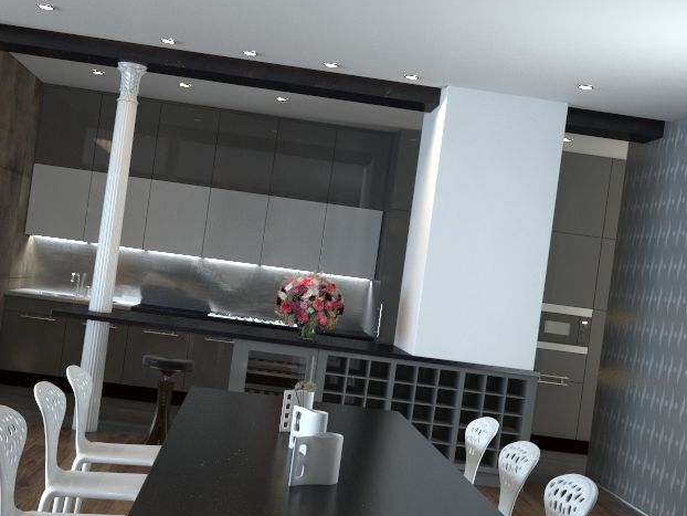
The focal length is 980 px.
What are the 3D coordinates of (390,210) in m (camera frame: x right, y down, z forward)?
(0.46, -0.47, 9.70)

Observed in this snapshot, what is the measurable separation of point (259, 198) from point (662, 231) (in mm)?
4074

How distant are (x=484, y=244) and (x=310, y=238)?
2.91m

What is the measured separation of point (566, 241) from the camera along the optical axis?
9853 mm

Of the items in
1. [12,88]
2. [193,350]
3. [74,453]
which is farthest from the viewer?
[193,350]

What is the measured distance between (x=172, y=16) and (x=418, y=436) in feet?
10.8

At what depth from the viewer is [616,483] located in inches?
310

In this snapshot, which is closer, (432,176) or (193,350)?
(432,176)

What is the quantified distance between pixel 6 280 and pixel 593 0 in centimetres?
641

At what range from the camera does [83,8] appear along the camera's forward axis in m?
6.47

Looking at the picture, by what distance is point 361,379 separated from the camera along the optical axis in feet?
25.3

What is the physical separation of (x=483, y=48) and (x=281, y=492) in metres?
3.82

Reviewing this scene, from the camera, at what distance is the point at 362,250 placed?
33.1 ft

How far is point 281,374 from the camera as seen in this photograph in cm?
736

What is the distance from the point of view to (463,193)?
7456 millimetres

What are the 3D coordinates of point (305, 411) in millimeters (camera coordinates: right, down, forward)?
(-154, 621, 3949)

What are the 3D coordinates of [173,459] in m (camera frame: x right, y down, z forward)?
(-0.60, 0.72, 3.47)

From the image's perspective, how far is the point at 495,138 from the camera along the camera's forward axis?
7.48m

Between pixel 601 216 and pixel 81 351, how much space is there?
5308 millimetres

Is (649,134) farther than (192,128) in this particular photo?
No

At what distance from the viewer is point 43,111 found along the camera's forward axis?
978cm

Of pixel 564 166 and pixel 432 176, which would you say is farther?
pixel 564 166

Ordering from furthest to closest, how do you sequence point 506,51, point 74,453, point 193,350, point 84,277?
point 84,277 > point 193,350 > point 74,453 > point 506,51
